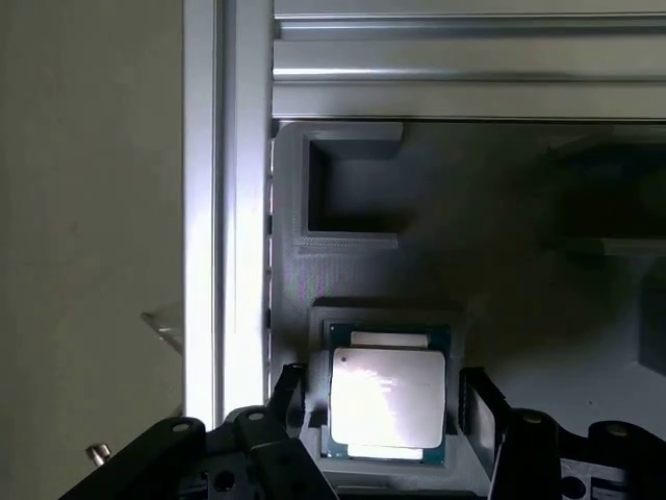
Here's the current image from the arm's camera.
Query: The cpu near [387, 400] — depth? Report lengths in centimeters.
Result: About 14.6 cm.
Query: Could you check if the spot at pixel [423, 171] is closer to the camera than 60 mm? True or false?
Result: False.
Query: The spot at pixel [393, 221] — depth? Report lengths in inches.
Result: About 6.1 in.
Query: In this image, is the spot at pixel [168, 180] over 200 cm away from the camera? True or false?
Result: False.
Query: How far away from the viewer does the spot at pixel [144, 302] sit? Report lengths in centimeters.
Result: About 98.8 cm.
